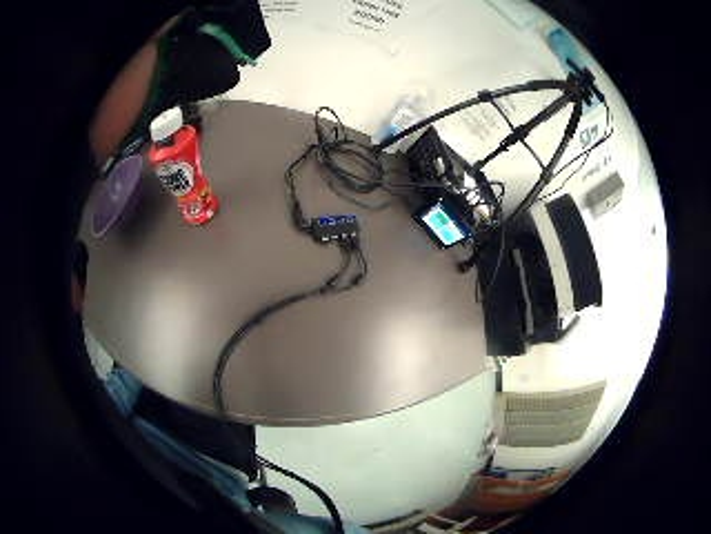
Operator: Is the camera more than 10 centimeters away from the spot at [383, 308]? (Y/N)
Robot: Y
Operator: What's the range from the camera to the spot at [338, 283] in centimeters? Tell me briefly.
Robot: Looks like 28.0 centimeters.
Operator: Who's farther from the camera here, the spot at [409, 127] or the spot at [385, 167]? Tell me briefly.
Robot: The spot at [385, 167] sits farther back.
Operator: Need to know the nearer one: the spot at [236, 141] or the spot at [214, 321]. Tell me briefly.
Robot: the spot at [214, 321]
Operator: How far is the spot at [389, 297] from where the picture was taken in centimeters? Tell me briefly.
Robot: 30.9 centimeters or so.
